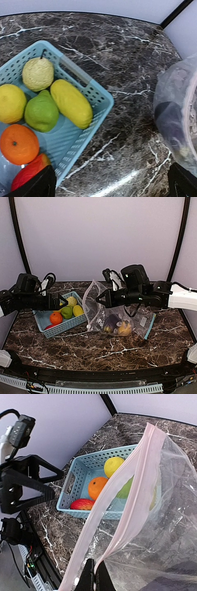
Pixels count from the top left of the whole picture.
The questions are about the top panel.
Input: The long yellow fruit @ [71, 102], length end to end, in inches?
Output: About 4.5 in.
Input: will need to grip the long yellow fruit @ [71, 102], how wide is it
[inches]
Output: About 2.3 in.
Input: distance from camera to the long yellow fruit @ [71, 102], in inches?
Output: About 10.7 in.
